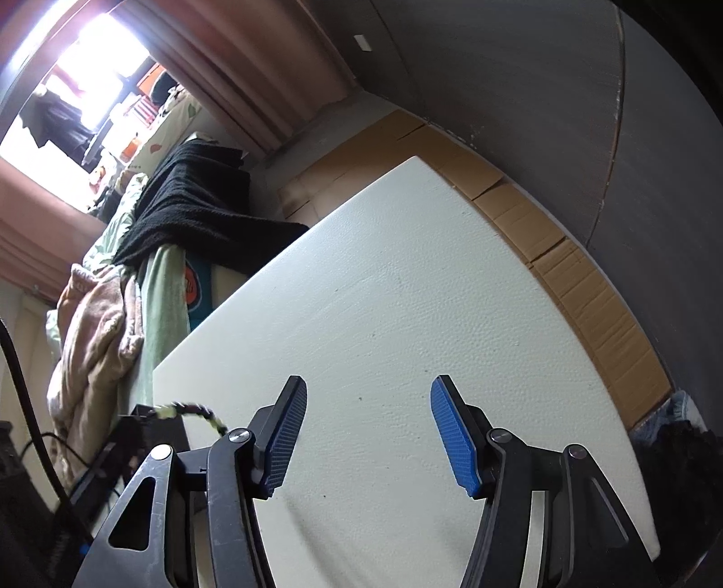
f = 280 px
measured depth of the spot at pixel (375, 458):
150 mm
the table at pixel (406, 293) depth from viewpoint:
178 mm
range the table at pixel (406, 293) to the spot at pixel (160, 356):
413 mm
camera depth of the spot at pixel (160, 356):
361 mm
